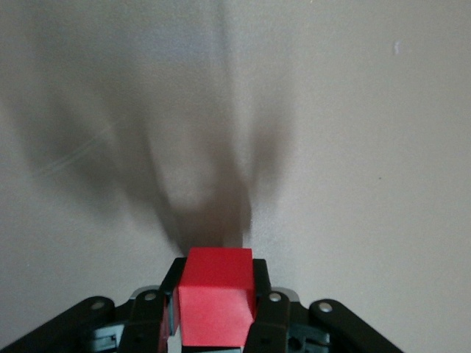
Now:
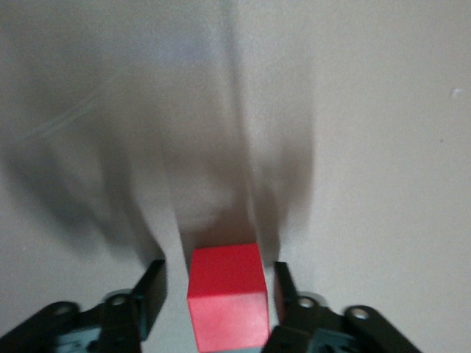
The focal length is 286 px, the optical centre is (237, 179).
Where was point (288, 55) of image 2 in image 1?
[249, 113]
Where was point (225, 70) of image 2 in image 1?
[198, 124]
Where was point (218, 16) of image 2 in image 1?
[192, 84]
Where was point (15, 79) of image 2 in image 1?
[25, 131]
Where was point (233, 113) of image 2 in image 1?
[205, 158]
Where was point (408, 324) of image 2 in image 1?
hidden
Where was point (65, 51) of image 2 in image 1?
[67, 110]
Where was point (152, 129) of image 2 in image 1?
[138, 170]
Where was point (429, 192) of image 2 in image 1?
[372, 219]
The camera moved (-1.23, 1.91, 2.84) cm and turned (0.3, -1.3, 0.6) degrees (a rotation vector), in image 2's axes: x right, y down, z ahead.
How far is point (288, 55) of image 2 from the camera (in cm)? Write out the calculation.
Same point in image 1: (249, 113)
Lens distortion: small
Without the rotation = (249, 113) rotated by (-0.3, 1.3, -0.6) degrees = (255, 114)
Disparity in y = 114 - 55 = 59 px
Pixels from centre = 114 - 179 = -65 px
Depth = (focal length × move down - pixels from centre × move ahead) / disparity = (286 × 1.91 - (-65) × 2.84) / 59 = (546.26 - (-184.6)) / 59 = 730.86 / 59 = 12.4 cm
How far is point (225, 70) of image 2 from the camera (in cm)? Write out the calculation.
Same point in image 1: (198, 124)
Lens distortion: small
Without the rotation = (198, 124) rotated by (-0.3, 1.3, -0.6) degrees = (204, 126)
Disparity in y = 126 - 70 = 56 px
Pixels from centre = 126 - 179 = -53 px
Depth = (focal length × move down - pixels from centre × move ahead) / disparity = (286 × 1.91 - (-53) × 2.84) / 56 = (546.26 - (-150.52)) / 56 = 696.78 / 56 = 12.4 cm
